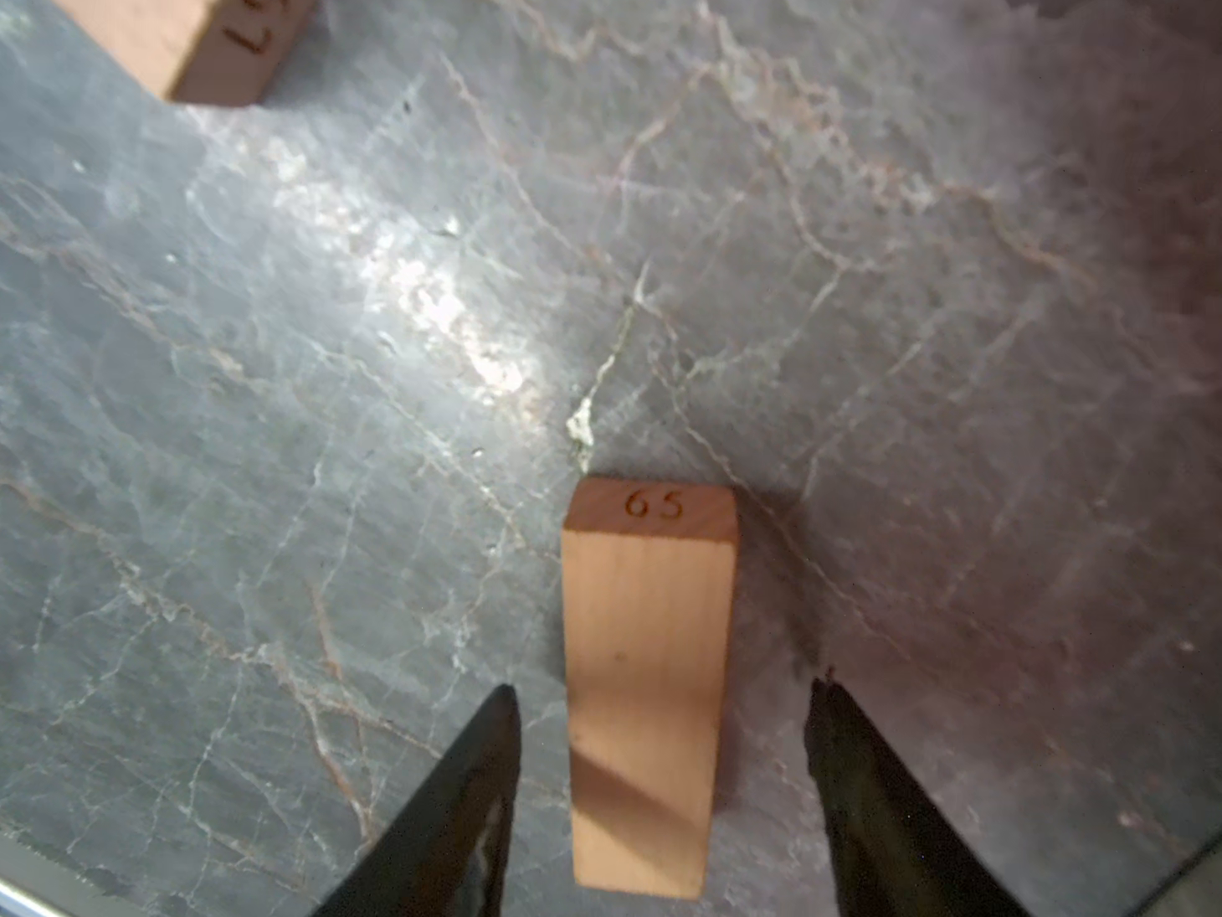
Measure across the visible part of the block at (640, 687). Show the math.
Physical size ≈ 2.5 cm
Edge pixels: (566, 682), (723, 694)
Size in the image = √((723 - 566)² + (694 - 682)²) = 157 px
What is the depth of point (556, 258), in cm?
8.1
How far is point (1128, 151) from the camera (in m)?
0.070
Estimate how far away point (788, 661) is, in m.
0.103
